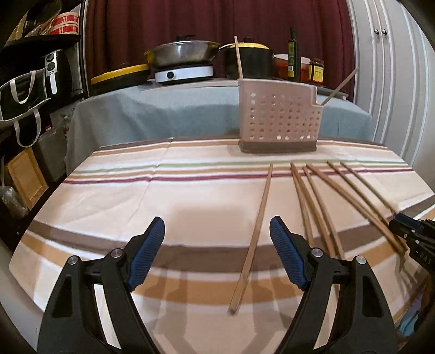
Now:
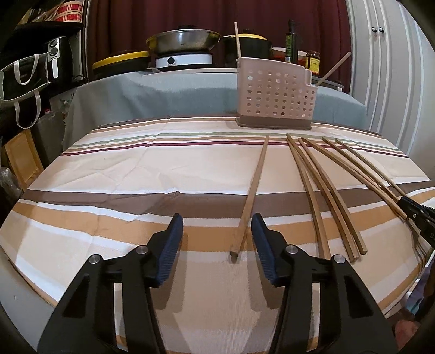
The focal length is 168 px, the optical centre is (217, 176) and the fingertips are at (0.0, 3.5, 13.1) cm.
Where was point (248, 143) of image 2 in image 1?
[251, 177]
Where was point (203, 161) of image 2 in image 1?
[205, 202]
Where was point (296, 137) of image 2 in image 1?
[300, 164]
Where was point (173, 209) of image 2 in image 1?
[176, 263]
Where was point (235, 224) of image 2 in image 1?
[235, 279]
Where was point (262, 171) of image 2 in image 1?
[264, 215]
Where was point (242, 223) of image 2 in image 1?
[242, 278]
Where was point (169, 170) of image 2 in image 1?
[171, 214]
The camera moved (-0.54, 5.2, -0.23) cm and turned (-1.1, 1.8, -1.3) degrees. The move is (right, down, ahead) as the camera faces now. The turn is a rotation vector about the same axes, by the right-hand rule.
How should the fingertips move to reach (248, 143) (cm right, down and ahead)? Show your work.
Same point in image 1: (251, 177)
Lens distortion: small
Corrected for the turn = (251, 177) rotated by (1.1, -1.8, 1.3) degrees = (246, 174)
Parallax in y = 174 - 143 = 31 px
Pixels from centre = 174 - 176 = -2 px
Depth = (focal length * move down - pixels from centre * move ahead) / parallax = (168 * 5.2 - (-2) * (-0.23)) / 31 = (873.6 - 0.46) / 31 = 873.14 / 31 = 28.2 cm
Right of the camera: about 5.4 cm
Down from the camera: about -5.6 cm
From the fingertips = (right, down, depth) - fingertips = (5.4, -5.6, 28.2) - (0.0, 3.5, 13.1) = (5.4, -9.1, 15.1) cm
Is that point where the fingertips would close? no
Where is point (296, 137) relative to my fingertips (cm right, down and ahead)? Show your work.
Same point in image 1: (300, 164)
Lens distortion: too large to triangulate
Depth: about 30.6 cm
Right of the camera: about 15.9 cm
Down from the camera: about -7.9 cm
From the fingertips = (right, down, depth) - fingertips = (15.9, -7.9, 30.6) - (0.0, 3.5, 13.1) = (15.9, -11.4, 17.5) cm
Is that point where the fingertips would close? no
